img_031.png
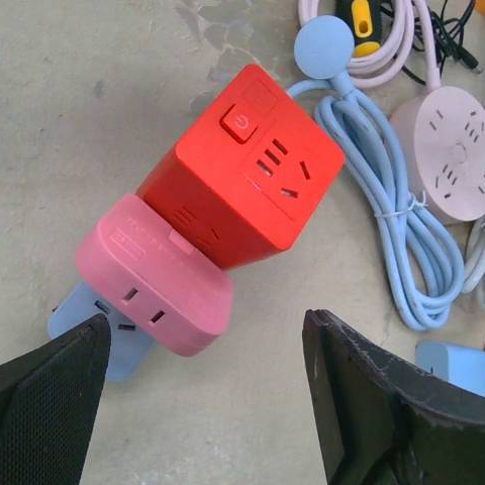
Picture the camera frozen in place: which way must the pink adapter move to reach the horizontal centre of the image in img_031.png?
right

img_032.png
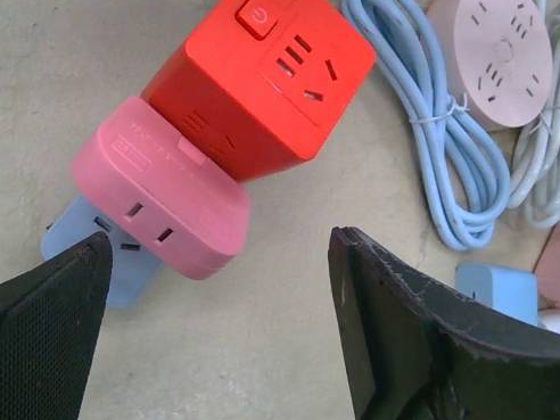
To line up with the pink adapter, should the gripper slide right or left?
left

